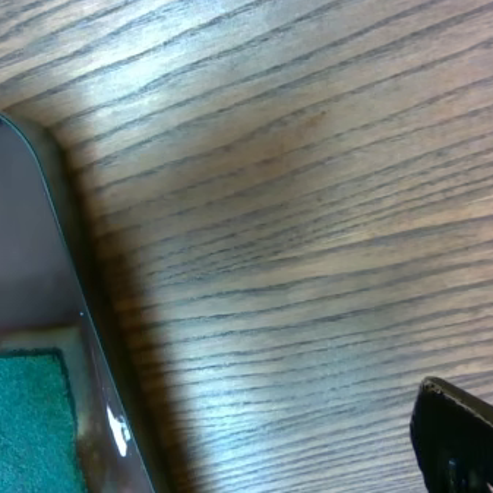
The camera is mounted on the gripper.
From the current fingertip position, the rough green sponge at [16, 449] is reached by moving 6.3 centimetres left, 7.9 centimetres down and 5.5 centimetres forward.
